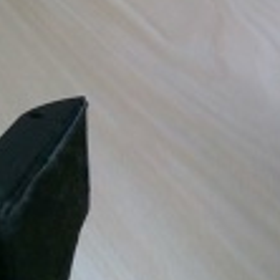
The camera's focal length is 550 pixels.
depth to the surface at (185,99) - 22.7 centimetres
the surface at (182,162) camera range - 21.6 centimetres
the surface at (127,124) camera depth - 23.4 centimetres
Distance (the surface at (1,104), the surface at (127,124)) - 7.0 centimetres
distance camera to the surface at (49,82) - 26.2 centimetres
